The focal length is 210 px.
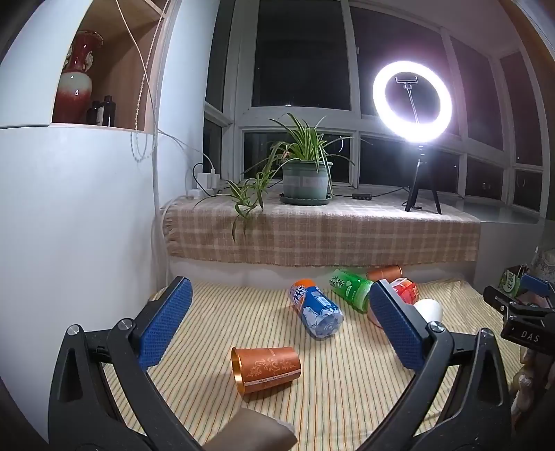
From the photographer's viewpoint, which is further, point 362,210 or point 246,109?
point 246,109

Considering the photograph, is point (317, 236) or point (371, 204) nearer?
point (317, 236)

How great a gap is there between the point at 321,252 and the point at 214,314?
28.5 cm

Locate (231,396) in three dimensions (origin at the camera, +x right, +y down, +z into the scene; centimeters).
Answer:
(-6.7, 25.1, 22.0)

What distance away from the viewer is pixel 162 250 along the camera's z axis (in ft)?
1.717

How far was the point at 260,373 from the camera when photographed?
0.215 meters

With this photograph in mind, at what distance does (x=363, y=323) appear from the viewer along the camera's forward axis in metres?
0.379

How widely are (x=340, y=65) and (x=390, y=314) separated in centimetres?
149.4

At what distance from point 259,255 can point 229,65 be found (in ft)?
3.939

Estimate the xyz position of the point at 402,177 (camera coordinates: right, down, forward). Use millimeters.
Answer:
(813, -283, 1207)

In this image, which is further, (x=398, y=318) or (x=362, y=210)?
(x=362, y=210)

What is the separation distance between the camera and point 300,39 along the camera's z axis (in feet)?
3.399

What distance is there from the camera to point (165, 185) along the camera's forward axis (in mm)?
539

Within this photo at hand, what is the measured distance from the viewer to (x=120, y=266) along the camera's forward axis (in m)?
0.366

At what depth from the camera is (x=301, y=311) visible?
0.375 m

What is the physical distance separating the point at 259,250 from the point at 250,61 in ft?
3.979

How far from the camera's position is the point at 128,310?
0.374m

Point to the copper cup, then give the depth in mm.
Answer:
[265, 368], 221 mm
